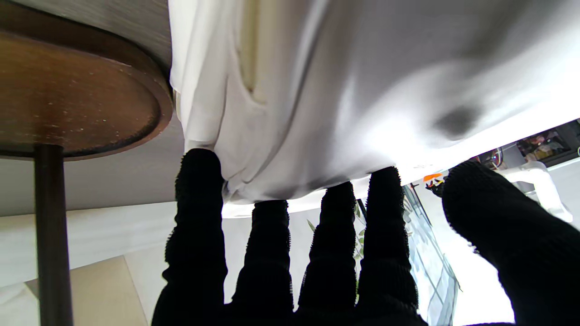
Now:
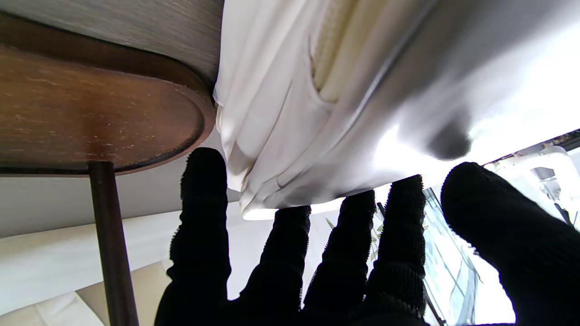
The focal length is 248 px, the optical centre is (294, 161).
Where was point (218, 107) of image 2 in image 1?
[176, 94]
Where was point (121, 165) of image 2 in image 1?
[72, 150]
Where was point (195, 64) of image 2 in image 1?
[146, 44]
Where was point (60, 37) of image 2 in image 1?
out of view
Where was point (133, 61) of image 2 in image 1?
[70, 34]
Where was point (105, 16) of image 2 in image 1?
out of view
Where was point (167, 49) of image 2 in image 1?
[112, 25]
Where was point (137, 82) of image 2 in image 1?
[74, 57]
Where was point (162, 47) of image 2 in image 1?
[106, 23]
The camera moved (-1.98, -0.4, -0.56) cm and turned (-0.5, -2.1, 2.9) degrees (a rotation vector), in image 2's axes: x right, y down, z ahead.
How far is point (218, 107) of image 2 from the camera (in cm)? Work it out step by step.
Same point in image 1: (176, 94)
Lens distortion: small
Corrected for the turn = (176, 94) rotated by (0.5, 2.1, -2.9) degrees = (183, 99)
Disparity in x = 183 - 218 = -35 px
Pixels from centre = 183 - 294 = -111 px
Depth = (focal length × move right - pixels from centre × move ahead) / disparity = (248 × (-1.98) - (-111) × (-0.56)) / (-35) = (-491.04 - 62.16) / (-35) = -553.2 / (-35) = 15.8 cm
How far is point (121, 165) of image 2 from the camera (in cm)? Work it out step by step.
Same point in image 1: (72, 150)
Lens distortion: small
Corrected for the turn = (72, 150) rotated by (0.5, 2.1, -2.9) degrees = (87, 159)
Disparity in x = 87 - 121 = -34 px
Pixels from centre = 87 - 294 = -207 px
Depth = (focal length × move right - pixels from centre × move ahead) / disparity = (248 × (-1.98) - (-207) × (-0.56)) / (-34) = (-491.04 - 115.92) / (-34) = -606.96 / (-34) = 17.9 cm
